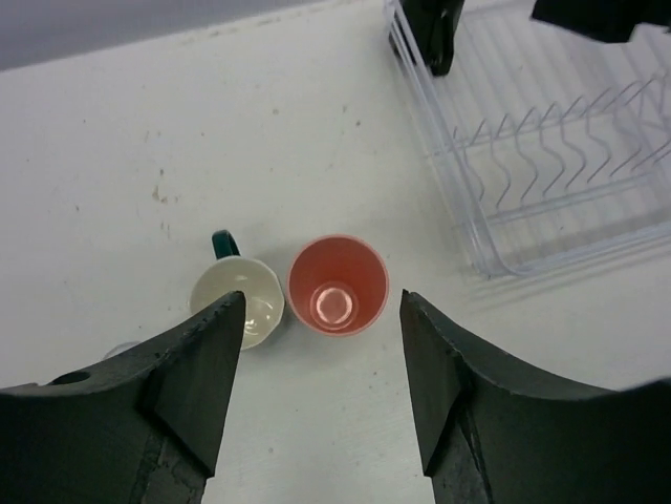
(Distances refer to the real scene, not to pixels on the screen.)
Input: Please compute the straight-line distance between point x=634, y=122 and point x=431, y=110.
Output: roughly 27.9 centimeters
Input: What is the distance between the camera and point x=27, y=71?
Output: roughly 53.6 centimeters
Input: How far away does point x=415, y=323 sit from the point where this was shot?
Output: roughly 12.8 centimeters
Input: Find the distance between point x=360, y=403 and the camera.
Output: roughly 44.1 centimeters
Input: distance point x=444, y=170 and point x=340, y=150
Output: roughly 13.4 centimeters
Input: Please report the distance between the lens and point x=431, y=110.
Output: roughly 53.8 centimeters
Input: what is distance of point x=444, y=170 to the camera
Output: roughly 51.9 centimeters
